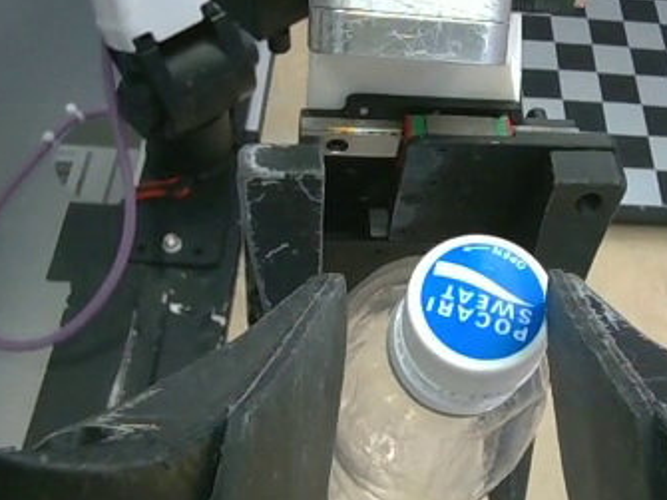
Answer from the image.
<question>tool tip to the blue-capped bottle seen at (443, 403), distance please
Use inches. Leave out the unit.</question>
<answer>1.0</answer>
